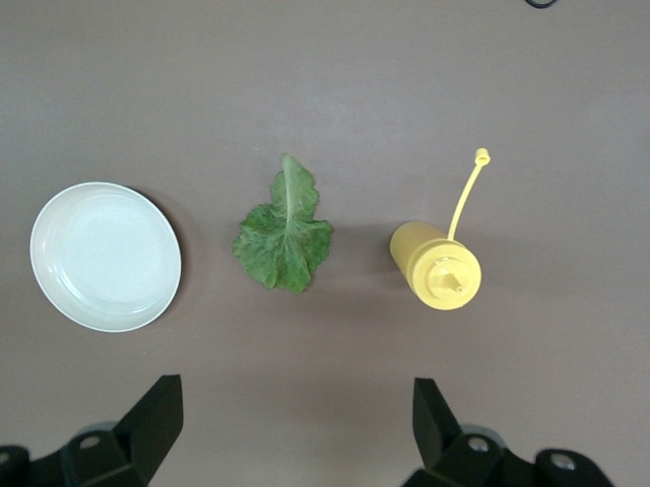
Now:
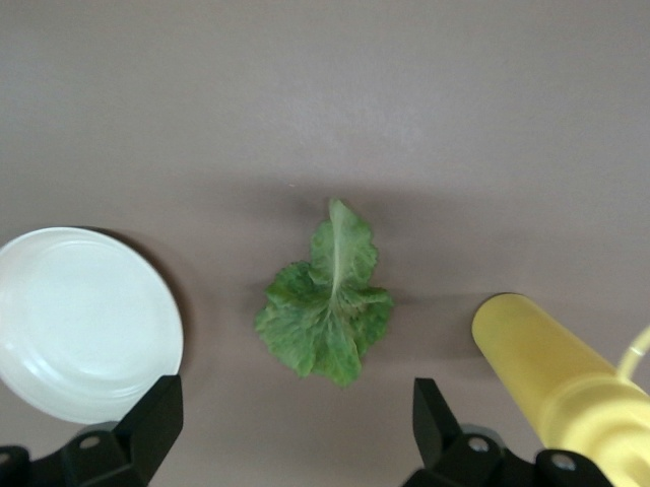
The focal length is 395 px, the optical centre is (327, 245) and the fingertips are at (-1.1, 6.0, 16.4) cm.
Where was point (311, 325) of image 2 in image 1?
[273, 247]
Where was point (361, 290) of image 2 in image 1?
[307, 221]
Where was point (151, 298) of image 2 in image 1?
[158, 236]
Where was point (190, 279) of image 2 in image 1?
[186, 220]
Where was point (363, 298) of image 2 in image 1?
[308, 225]
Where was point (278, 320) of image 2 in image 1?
[250, 245]
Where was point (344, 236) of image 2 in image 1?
[292, 179]
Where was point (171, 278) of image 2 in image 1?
[172, 220]
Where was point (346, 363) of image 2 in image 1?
[299, 274]
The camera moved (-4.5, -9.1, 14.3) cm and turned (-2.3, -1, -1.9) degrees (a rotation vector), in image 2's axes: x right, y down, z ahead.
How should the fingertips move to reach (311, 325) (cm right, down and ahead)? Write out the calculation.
Match in image 1: (273, 247)
Lens distortion: small
With the camera's turn undone = (273, 247) rotated by (2.3, 1, 1.9) degrees = (280, 229)
Parallax in y = 229 - 325 = -96 px
Pixels from centre = 229 - 245 = -16 px
Depth = (focal length * move down - pixels from centre * move ahead) / parallax = (395 * (-9.1) - (-16) * 14.3) / (-96) = (-3594.5 - (-228.8)) / (-96) = -3365.7 / (-96) = 35.1 cm
Right of the camera = (x - centre x) * depth / focal length = (311 - 327) * 35.1 / 395 = -1.4 cm
Down from the camera = (y - centre y) * depth / focal length = (325 - 245) * 35.1 / 395 = 7.1 cm
From the fingertips = (right, down, depth) - fingertips = (-1.4, 7.1, 35.1) - (-1.1, 6.0, 16.4) = (-0.3, 1.1, 18.7) cm
Between the fingers? no
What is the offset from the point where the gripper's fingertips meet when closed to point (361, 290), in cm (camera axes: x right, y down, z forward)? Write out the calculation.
Match in image 1: (307, 221)
Lens distortion: small
With the camera's turn undone = (307, 221) rotated by (2.3, 1, 1.9) degrees = (315, 205)
Parallax in y = 205 - 290 = -85 px
Pixels from centre = 205 - 245 = -40 px
Depth = (focal length * move down - pixels from centre * move ahead) / parallax = (395 * (-9.1) - (-40) * 14.3) / (-85) = (-3594.5 - (-572)) / (-85) = -3022.5 / (-85) = 35.6 cm
Right of the camera = (x - centre x) * depth / focal length = (361 - 327) * 35.6 / 395 = 3.1 cm
Down from the camera = (y - centre y) * depth / focal length = (290 - 245) * 35.6 / 395 = 4.1 cm
From the fingertips = (right, down, depth) - fingertips = (3.1, 4.1, 35.6) - (-1.1, 6.0, 16.4) = (4.2, -1.9, 19.2) cm
Between the fingers? no
